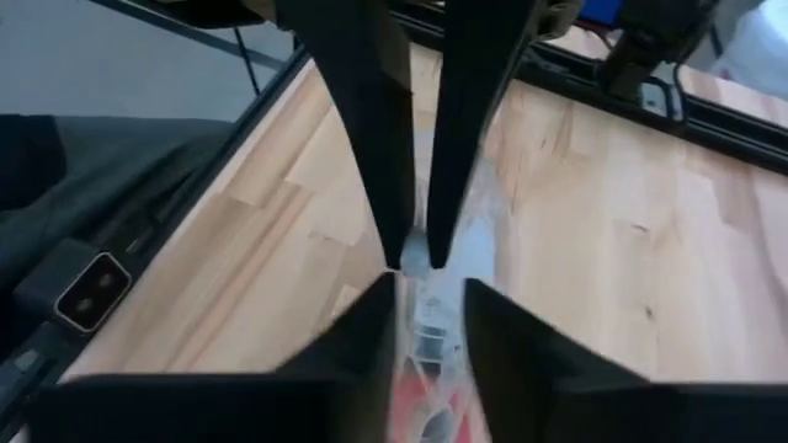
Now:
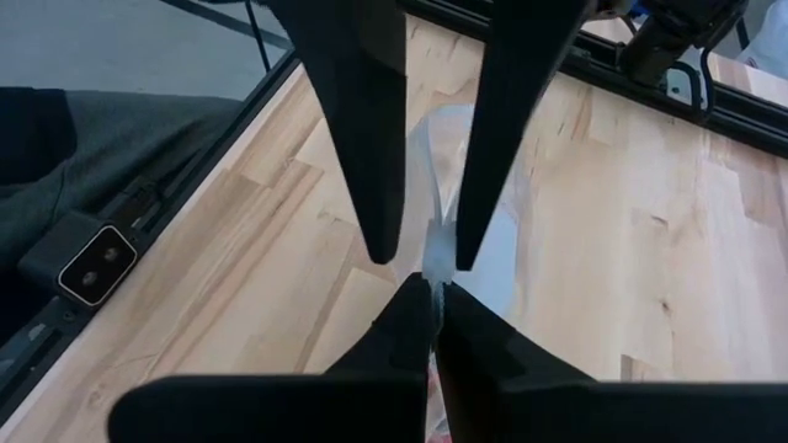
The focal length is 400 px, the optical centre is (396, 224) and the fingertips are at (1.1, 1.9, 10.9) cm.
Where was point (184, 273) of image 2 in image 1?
[178, 296]
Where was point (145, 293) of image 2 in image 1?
[141, 317]
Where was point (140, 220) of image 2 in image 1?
[135, 245]
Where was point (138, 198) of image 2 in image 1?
[131, 224]
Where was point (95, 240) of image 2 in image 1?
[90, 267]
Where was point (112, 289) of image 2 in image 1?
[107, 315]
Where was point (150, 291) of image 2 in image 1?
[146, 314]
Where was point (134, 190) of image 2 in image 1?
[127, 215]
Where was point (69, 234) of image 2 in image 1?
[65, 262]
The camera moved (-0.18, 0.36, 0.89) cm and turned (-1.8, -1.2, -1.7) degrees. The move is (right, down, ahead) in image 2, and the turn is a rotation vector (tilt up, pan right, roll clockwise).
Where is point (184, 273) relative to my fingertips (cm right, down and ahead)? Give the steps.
In image 1: (178, 296)
Lens distortion: small
With the camera's turn undone = (178, 296) rotated by (1.8, 1.2, 1.7) degrees = (188, 276)
Disparity in x = 188 − 184 = 4 px, too small to triangulate
Depth ≈ 28.4 cm
Right of the camera ≈ -15.3 cm
Down from the camera ≈ 3.6 cm
Offset = (right, down, depth) − fingertips = (-15.3, 3.6, 28.4) − (1.1, 1.9, 10.9) = (-16.4, 1.7, 17.5) cm
If I closed now, would that point be between the fingertips? no
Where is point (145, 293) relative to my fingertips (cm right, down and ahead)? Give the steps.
In image 1: (141, 317)
Lens distortion: small
With the camera's turn undone = (141, 317) rotated by (1.8, 1.2, 1.7) degrees = (152, 295)
Disparity in x = 152 − 145 = 7 px, too small to triangulate
Depth ≈ 27.3 cm
Right of the camera ≈ -17.3 cm
Down from the camera ≈ 4.8 cm
Offset = (right, down, depth) − fingertips = (-17.3, 4.8, 27.3) − (1.1, 1.9, 10.9) = (-18.4, 2.9, 16.4) cm
If I closed now, would that point be between the fingertips? no
